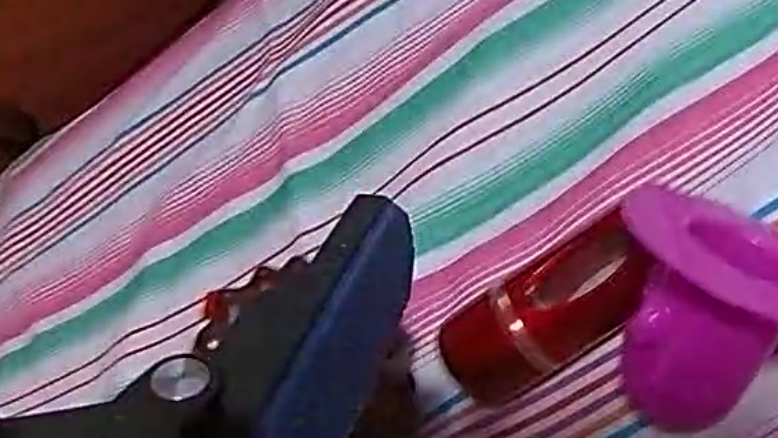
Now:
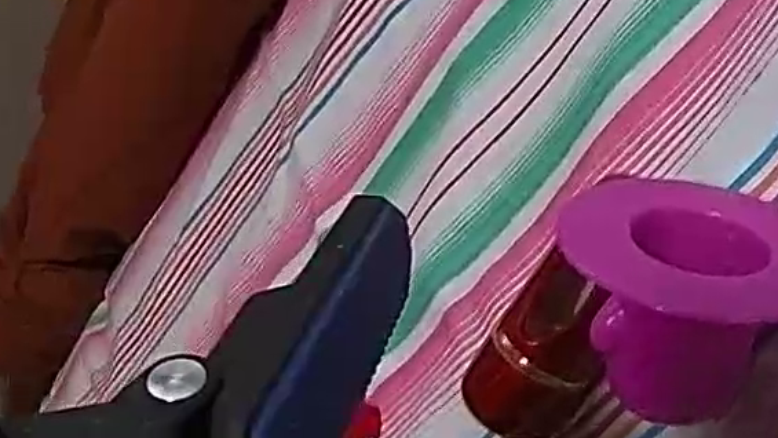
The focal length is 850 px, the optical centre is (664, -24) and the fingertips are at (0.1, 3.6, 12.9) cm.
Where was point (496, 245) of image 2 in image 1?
[490, 225]
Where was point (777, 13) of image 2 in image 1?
out of view
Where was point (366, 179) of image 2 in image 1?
[354, 132]
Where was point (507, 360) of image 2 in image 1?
[499, 321]
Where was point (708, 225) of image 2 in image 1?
[744, 241]
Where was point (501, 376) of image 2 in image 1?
[487, 337]
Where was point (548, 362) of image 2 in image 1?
[544, 334]
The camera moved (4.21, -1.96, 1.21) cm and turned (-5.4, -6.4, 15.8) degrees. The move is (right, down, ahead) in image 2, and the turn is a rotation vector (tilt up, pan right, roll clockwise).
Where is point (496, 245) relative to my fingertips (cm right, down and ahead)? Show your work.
Same point in image 1: (490, 225)
Lens distortion: noticeable, but triangulation still works here
Without the rotation = (490, 225) rotated by (5.4, 6.4, -15.8) degrees = (649, 162)
Parallax in x = 649 - 496 = 153 px
Pixels from centre = 649 - 664 = -15 px
Depth = (focal length × move right - pixels from centre × move ahead) / parallax = (850 × 4.21 - (-15) × 1.21) / 153 = (3578.5 - (-18.15)) / 153 = 3596.65 / 153 = 23.5 cm
Right of the camera ≈ -4.9 cm
Down from the camera ≈ 7.8 cm
Offset = (right, down, depth) - fingertips = (-4.9, 7.8, 23.5) - (0.1, 3.6, 12.9) = (-5.0, 4.2, 10.6) cm
If I closed now, would that point be between the fingertips? no
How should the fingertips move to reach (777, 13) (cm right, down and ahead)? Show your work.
Same point in image 1: out of view, so can't triangulate
Depth ≈ 20.0 cm
Right of the camera = (x - centre x) × depth / focal length = (777 - 664) × 20.0 / 850 = 2.7 cm
Down from the camera = (y - centre y) × depth / focal length = (13 - (-24)) × 20.0 / 850 = 0.9 cm
Offset = (right, down, depth) - fingertips = (2.7, 0.9, 20.0) - (0.1, 3.6, 12.9) = (2.6, -2.7, 7.1) cm
If I closed now, would that point be between the fingertips? no
